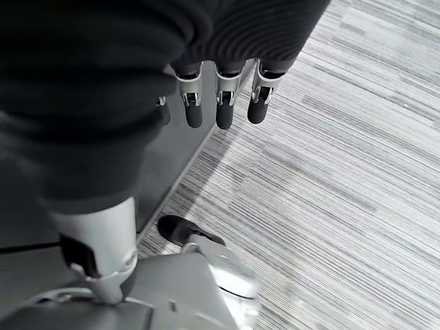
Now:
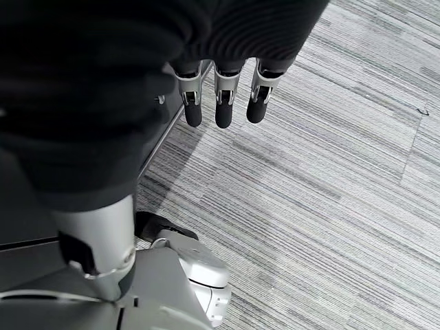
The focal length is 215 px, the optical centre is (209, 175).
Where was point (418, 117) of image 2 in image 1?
out of view
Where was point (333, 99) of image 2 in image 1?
[369, 108]
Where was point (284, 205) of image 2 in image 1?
[315, 216]
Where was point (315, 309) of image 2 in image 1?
[346, 325]
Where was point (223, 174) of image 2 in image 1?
[252, 182]
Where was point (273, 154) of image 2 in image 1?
[305, 163]
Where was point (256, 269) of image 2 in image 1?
[284, 280]
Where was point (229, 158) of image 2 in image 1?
[258, 166]
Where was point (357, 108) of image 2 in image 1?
[395, 117]
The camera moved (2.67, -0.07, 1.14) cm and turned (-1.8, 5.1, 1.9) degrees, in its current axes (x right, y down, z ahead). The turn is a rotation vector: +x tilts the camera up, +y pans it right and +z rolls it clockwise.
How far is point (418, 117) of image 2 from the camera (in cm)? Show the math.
Same point in image 1: out of view, so can't triangulate
Depth ~ 63.2 cm
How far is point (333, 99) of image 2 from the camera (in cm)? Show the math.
Same point in image 1: (369, 108)
Lens distortion: small
Without the rotation = (369, 108) rotated by (1.8, -5.1, -1.9) degrees = (340, 100)
Shift in x = 340 - 333 = 7 px, too small to triangulate
Depth ~ 64.5 cm
